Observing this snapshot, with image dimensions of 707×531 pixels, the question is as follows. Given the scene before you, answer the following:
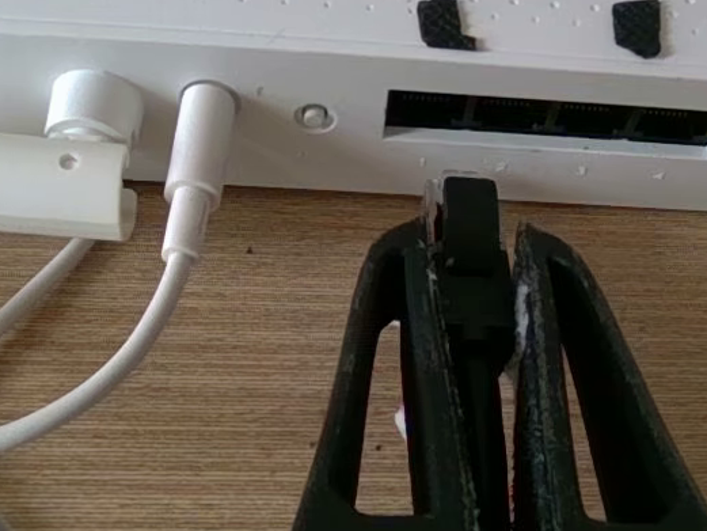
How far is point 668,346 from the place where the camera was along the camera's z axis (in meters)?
0.14

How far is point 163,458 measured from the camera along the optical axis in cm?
12.8

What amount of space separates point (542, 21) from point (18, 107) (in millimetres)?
82

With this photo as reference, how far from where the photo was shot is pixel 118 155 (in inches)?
4.94

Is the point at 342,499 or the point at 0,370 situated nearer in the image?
the point at 342,499

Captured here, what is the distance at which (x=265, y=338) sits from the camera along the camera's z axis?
0.457ft

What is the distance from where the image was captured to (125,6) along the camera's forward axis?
13.1 cm

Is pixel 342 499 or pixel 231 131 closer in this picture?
pixel 342 499

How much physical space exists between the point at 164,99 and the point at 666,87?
0.08 meters

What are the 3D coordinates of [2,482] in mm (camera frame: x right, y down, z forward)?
(-49, 31, 125)

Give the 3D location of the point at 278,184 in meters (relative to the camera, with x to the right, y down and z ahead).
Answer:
(-0.012, -0.014, 0.153)

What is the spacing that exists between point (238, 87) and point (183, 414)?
0.05m

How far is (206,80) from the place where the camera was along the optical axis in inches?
5.29

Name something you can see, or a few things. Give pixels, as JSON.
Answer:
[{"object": "ethernet cable", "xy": [466, 219]}]

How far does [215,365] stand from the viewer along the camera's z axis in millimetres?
136

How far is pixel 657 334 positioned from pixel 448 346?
5.0 cm

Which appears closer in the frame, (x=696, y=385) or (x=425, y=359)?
(x=425, y=359)

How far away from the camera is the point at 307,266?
147mm
